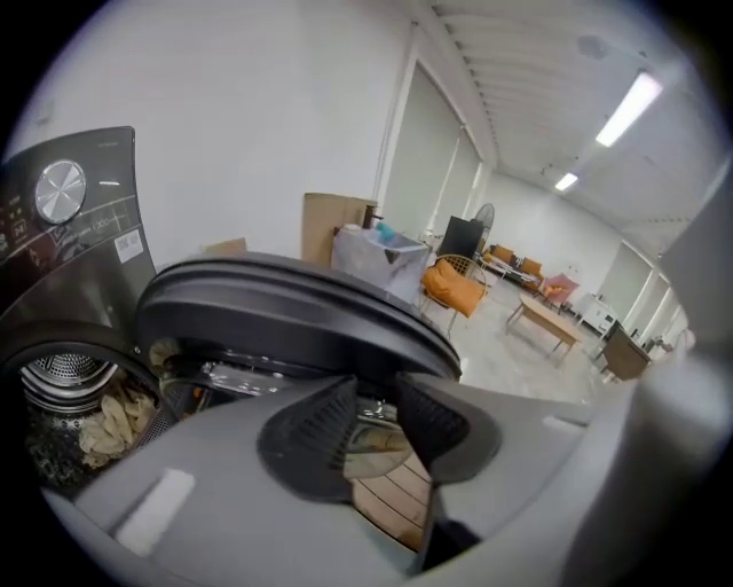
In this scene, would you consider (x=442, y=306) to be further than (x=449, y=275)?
Yes

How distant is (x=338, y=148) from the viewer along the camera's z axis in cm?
83.8

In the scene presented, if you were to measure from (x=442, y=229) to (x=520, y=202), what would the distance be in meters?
2.65

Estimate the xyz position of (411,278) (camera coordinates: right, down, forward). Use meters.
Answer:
(0.285, -0.093, 1.118)

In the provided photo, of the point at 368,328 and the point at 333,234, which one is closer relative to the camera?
the point at 368,328

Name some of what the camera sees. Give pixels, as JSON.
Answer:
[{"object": "drum", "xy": [63, 380]}]

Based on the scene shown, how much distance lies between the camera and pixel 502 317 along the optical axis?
2.09 m

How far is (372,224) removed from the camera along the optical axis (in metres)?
1.23

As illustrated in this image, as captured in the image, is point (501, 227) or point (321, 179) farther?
point (501, 227)

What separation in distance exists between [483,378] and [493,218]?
7.561ft

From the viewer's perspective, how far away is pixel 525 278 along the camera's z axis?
10.920 ft

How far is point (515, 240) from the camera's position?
3611 millimetres

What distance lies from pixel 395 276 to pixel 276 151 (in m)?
0.89

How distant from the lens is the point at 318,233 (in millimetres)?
1032

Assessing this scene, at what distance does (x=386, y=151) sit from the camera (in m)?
1.06

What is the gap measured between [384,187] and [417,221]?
3.648ft

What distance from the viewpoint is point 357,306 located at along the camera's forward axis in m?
0.09

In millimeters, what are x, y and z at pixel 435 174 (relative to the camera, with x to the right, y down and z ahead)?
(891, -1557, 1950)
